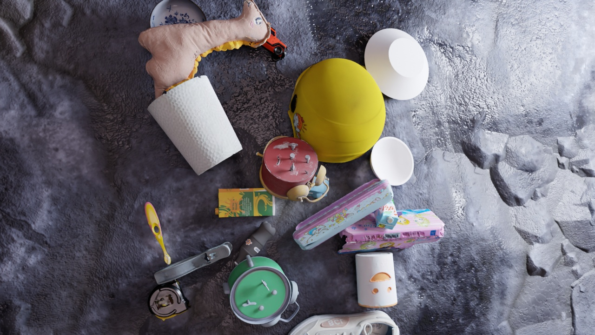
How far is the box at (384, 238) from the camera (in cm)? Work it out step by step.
Opposite edges: (339, 234), (444, 225)
Real size ~ 23.1 cm
Size in the image = sqrt((444 - 339)**2 + (234 - 225)**2) = 105 px
Focal length ~ 430 px
Distance = focal length * real size / size in the image = 430 * 23.1 / 105 = 94.6 cm
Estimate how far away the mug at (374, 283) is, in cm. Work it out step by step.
Opposite edges: (376, 251), (376, 308)
Real size ~ 12.0 cm
Size in the image = 308 - 251 = 57 px
Distance = focal length * real size / size in the image = 430 * 12.0 / 57 = 90.5 cm
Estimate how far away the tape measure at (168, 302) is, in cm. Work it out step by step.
Opposite edges: (148, 309), (183, 292)
Real size ~ 7.6 cm
Size in the image = sqrt((183 - 148)**2 + (309 - 292)**2) = 39 px
Distance = focal length * real size / size in the image = 430 * 7.6 / 39 = 83.8 cm
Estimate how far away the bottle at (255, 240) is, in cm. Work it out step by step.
Opposite edges: (271, 225), (235, 265)
Real size ~ 11.2 cm
Size in the image = sqrt((271 - 235)**2 + (265 - 225)**2) = 54 px
Distance = focal length * real size / size in the image = 430 * 11.2 / 54 = 89.2 cm
